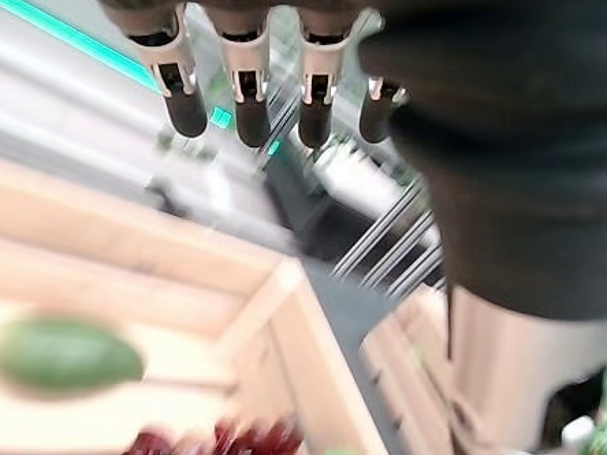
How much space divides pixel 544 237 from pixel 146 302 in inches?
13.60

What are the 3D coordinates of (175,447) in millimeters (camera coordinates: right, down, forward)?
(-76, 131, 248)

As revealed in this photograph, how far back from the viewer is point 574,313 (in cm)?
6.8

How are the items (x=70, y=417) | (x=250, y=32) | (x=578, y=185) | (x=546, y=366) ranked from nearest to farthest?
1. (x=578, y=185)
2. (x=546, y=366)
3. (x=250, y=32)
4. (x=70, y=417)

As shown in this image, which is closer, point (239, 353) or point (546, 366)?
point (546, 366)

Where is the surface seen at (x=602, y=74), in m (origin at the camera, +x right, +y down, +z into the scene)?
(0.033, -0.017, 0.048)

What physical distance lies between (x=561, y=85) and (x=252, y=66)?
0.138 metres

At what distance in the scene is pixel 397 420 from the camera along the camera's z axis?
1.564 ft

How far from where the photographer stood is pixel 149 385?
323mm

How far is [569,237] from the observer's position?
0.198 feet

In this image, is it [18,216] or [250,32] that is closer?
[250,32]

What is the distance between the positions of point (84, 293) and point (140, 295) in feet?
0.136

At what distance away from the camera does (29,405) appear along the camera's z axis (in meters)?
0.264

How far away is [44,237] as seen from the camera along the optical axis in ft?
1.007

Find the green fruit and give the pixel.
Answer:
(64, 354)

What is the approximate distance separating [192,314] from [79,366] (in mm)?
113

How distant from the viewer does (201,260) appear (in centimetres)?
36.1

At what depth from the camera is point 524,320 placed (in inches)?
2.87
